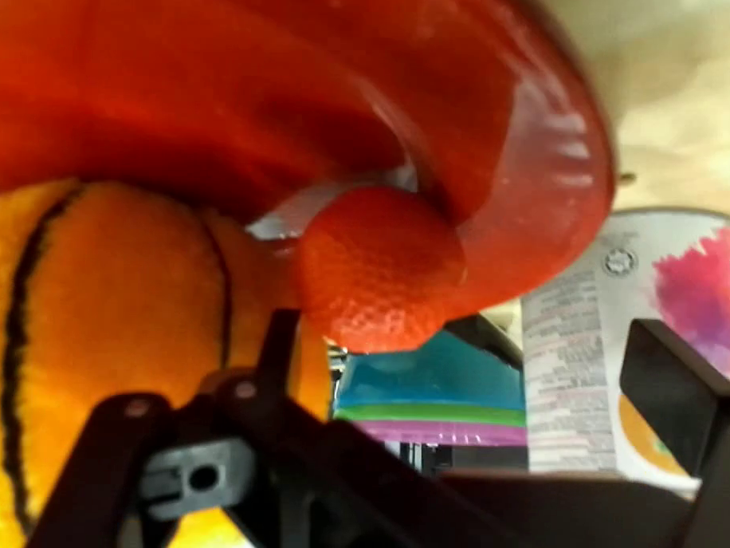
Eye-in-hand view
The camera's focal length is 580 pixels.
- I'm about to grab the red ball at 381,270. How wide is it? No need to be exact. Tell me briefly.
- Somewhere near 4 cm.
